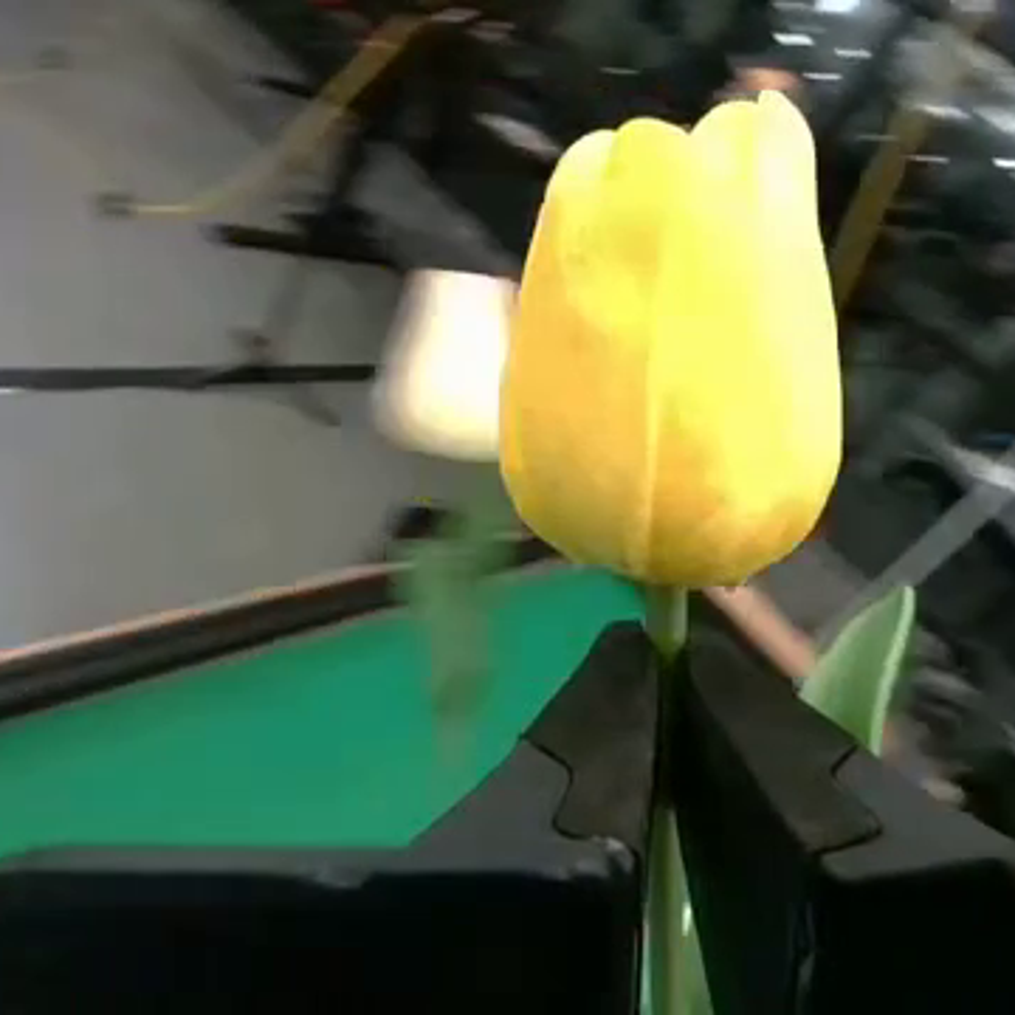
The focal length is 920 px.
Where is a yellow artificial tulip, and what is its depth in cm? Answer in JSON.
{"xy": [678, 339], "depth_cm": 8.4}
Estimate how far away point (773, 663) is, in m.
0.78
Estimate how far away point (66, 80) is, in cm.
304.5
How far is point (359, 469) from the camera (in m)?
2.31
